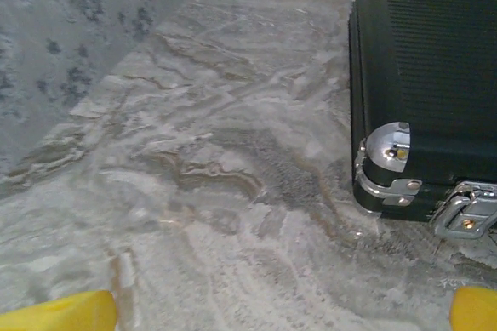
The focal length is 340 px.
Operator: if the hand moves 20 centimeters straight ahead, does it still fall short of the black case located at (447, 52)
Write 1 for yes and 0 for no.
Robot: 0
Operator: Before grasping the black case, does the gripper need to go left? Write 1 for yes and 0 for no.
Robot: 0
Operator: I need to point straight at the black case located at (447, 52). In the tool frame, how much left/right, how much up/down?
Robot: 8.8 centimeters to the right, then 5.8 centimeters up
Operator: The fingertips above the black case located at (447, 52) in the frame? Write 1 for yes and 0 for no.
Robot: 0
